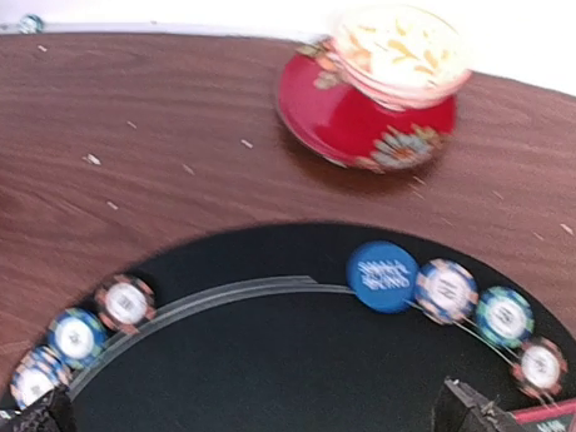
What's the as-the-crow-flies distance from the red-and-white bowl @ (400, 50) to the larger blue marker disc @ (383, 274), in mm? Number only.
199

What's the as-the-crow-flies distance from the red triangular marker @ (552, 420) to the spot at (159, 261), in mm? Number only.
306

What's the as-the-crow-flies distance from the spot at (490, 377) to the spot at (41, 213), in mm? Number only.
374

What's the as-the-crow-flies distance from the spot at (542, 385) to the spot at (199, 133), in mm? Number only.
334

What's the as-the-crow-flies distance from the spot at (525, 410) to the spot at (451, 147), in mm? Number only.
217

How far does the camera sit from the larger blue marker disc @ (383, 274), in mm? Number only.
288

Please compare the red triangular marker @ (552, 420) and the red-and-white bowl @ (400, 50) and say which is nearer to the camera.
red triangular marker

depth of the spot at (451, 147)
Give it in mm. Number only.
343

